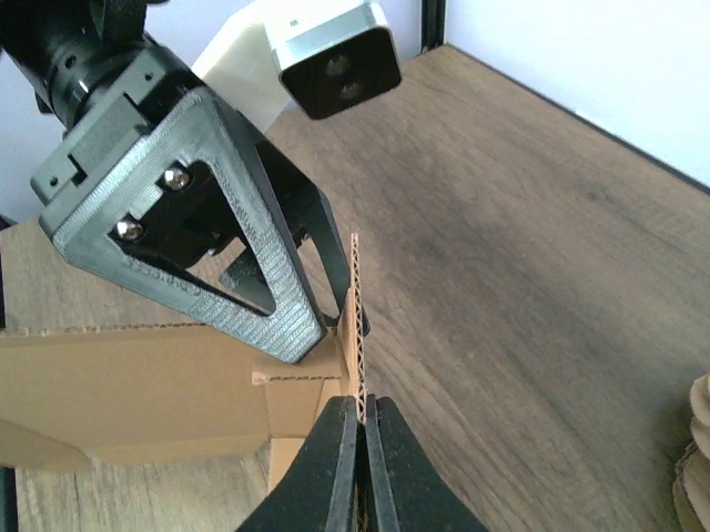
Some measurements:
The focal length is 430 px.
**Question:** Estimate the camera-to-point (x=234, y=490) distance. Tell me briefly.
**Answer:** Roughly 331 mm from the viewpoint.

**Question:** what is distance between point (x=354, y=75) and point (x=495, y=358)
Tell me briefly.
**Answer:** ~288 mm

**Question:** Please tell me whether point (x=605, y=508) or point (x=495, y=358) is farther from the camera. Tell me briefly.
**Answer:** I'd go with point (x=495, y=358).

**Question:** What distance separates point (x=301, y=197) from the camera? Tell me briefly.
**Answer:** Its depth is about 207 mm.

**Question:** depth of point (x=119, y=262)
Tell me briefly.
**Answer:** 127 mm.

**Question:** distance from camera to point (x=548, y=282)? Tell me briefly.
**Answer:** About 413 mm from the camera.

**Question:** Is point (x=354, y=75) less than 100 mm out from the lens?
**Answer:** no

